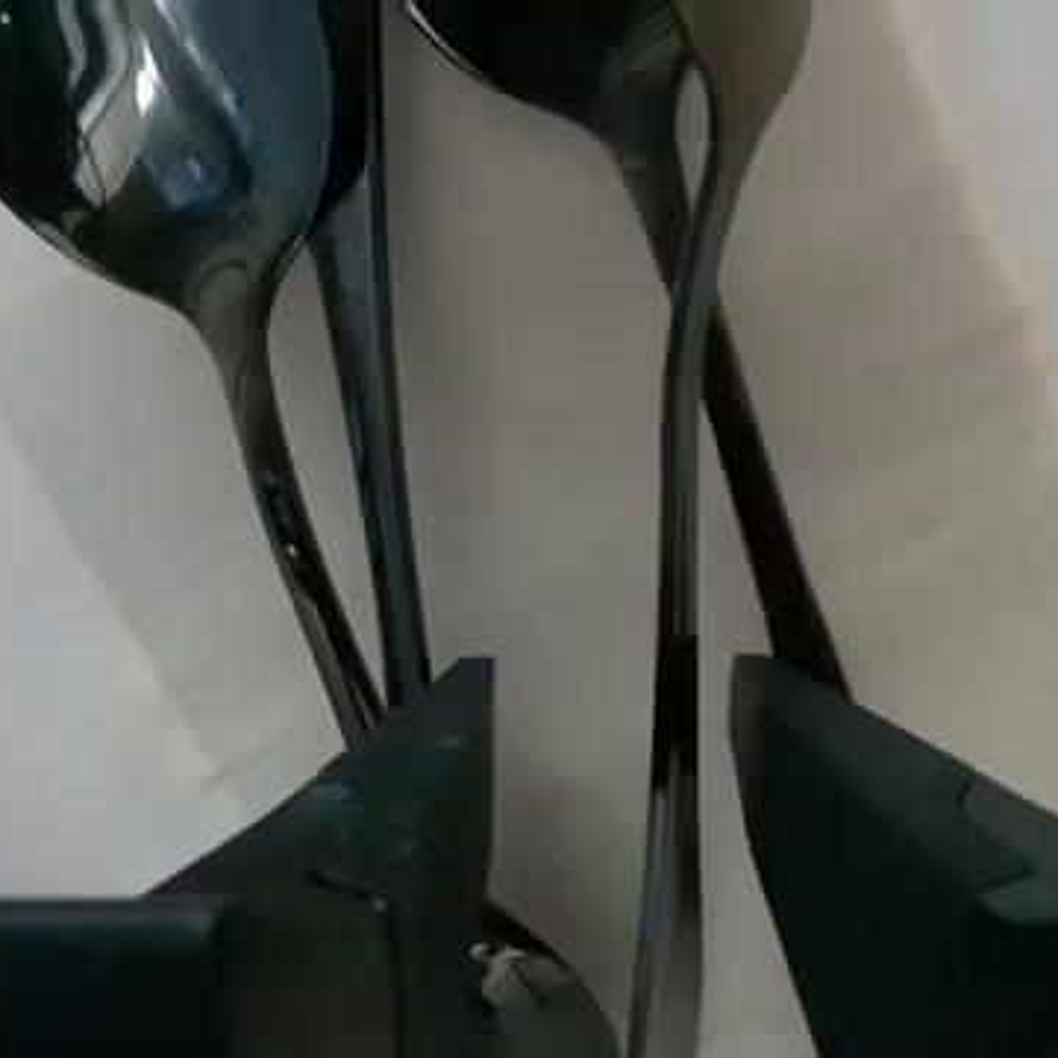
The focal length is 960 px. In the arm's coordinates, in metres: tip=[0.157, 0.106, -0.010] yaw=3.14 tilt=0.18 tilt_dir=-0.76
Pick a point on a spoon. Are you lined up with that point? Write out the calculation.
Spoon: at (133, 113)
Where the gripper would land: (624, 693)
Gap right in the picture ≈ -0.041 m
Gap up in the picture ≈ 0.060 m
Picture right, in the arm's axes = (cos(yaw), sin(yaw)) = (cos(3.14), sin(3.14)) = (-1.000, 0.002)
Picture up, in the arm's axes = (-sin(yaw), cos(yaw)) = (-0.002, -1.000)
Move = gap right · picture right + gap up · picture up = -0.041 · (-1.000, 0.002) + 0.060 · (-0.002, -1.000) = (0.041, -0.060) m
Goal = tip + move = (0.157, 0.106) + (0.041, -0.060) = (0.198, 0.046) m
Length of the move = √(0.041² + (-0.060)²) = 0.073 m
Lined up (within 0.02 m)? 0.073 ≥ 0.02, so no
